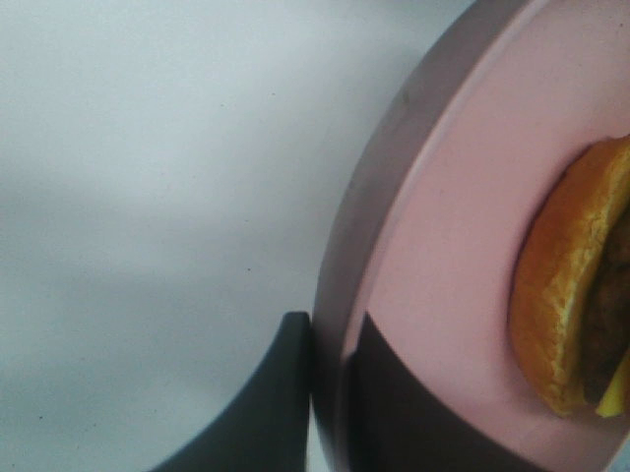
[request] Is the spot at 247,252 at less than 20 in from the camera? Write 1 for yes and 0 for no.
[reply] 1
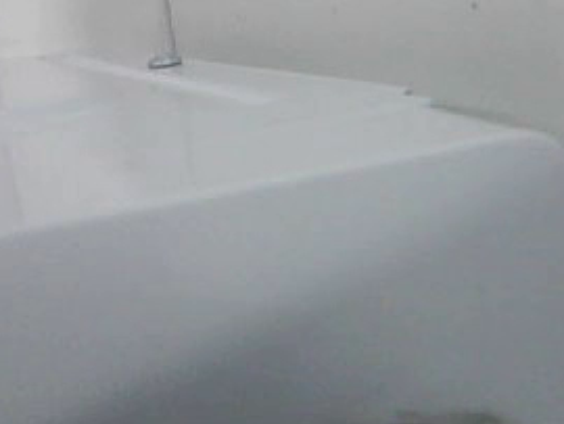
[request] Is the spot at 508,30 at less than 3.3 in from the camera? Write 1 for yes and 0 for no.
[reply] 0
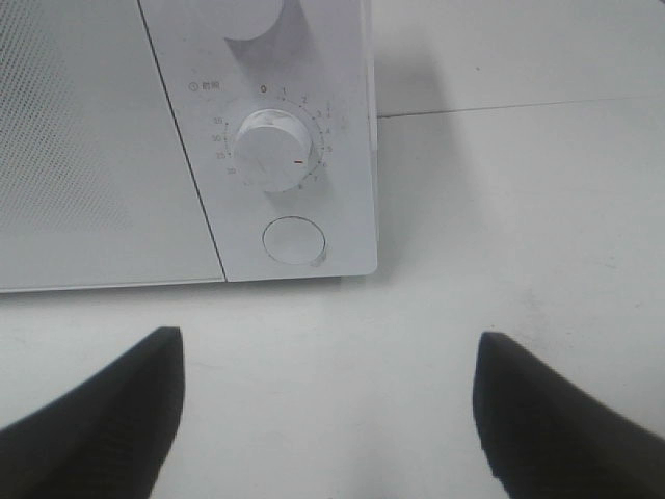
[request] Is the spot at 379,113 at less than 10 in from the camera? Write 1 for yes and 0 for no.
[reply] 0
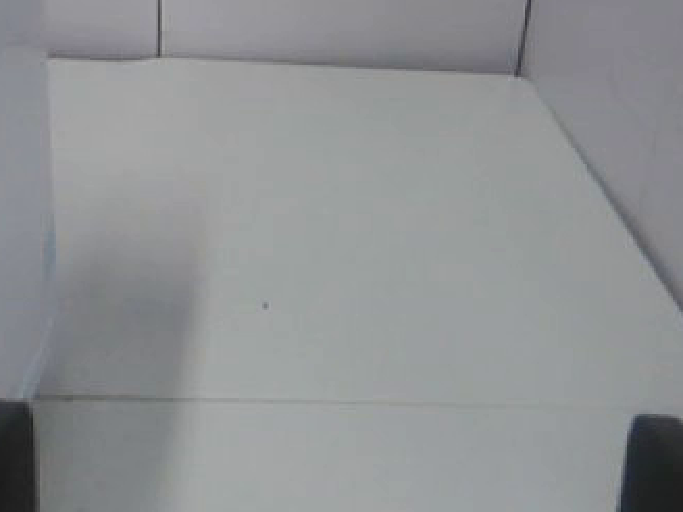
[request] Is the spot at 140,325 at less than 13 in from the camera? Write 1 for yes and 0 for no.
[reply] 0
